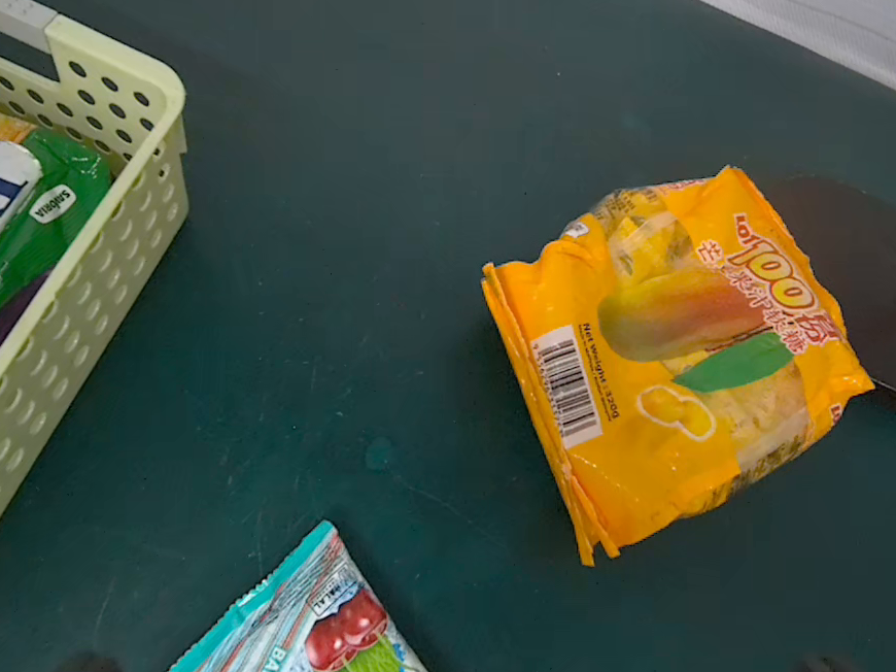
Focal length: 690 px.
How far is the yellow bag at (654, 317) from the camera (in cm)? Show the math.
Physical size ≈ 14.5 cm
Edges: (599, 204), (737, 488)
Apparent size = √((737 − 599)² + (488 − 204)²) = 316 px
Depth = focal length × physical size ÷ apparent size = 690 × 14.5 ÷ 316 = 31.7 cm
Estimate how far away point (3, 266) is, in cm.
28.8
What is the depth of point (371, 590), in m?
0.299
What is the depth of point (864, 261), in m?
0.429
